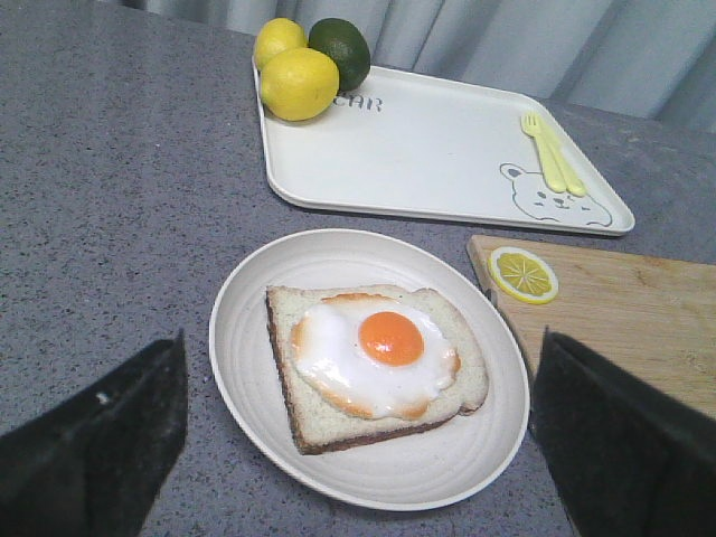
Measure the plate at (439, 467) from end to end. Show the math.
Real span ≈ 19.3 cm
Edges: (228, 276), (508, 463)
Span in pixels = √((508 - 228)² + (463 - 276)²) = 337 px
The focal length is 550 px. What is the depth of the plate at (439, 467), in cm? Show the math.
Distance = focal length × real span / span in pixels = 550 × 19.3 / 337 = 31.5 cm
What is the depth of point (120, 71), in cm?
52.0
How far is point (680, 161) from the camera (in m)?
0.74
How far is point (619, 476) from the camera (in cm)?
8.0
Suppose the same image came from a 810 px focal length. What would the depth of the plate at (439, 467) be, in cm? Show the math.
Distance = focal length × real span / span in pixels = 810 × 19.3 / 337 = 46.4 cm
